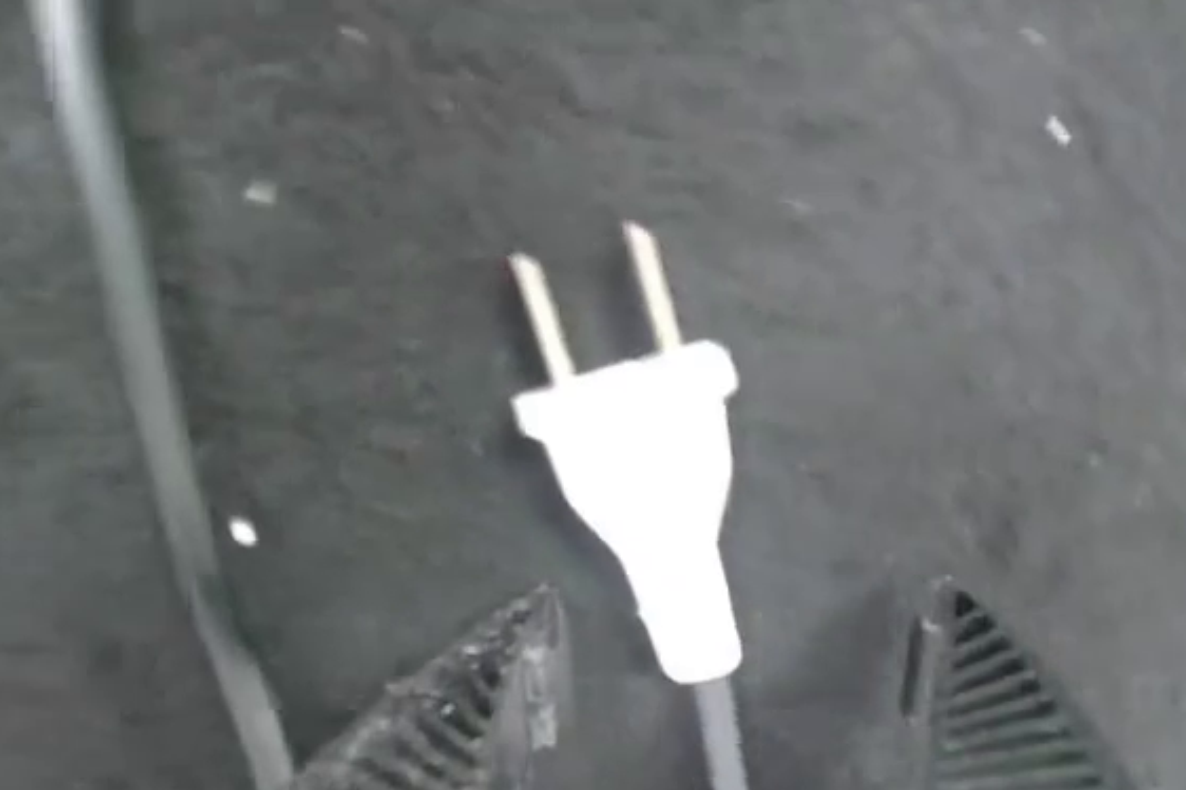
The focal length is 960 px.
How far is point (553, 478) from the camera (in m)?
0.12
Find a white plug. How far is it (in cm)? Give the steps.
Location: (634, 434)
Endpoints: (566, 497), (724, 403)
Span in the image = sqrt((724 - 566)^2 + (497 - 403)^2) = 184 px
True span: about 2.2 cm
Depth = focal length * true span / span in the image = 960 * 2.2 / 184 = 11.5 cm
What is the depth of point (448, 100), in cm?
10.4
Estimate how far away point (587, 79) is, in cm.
10.4
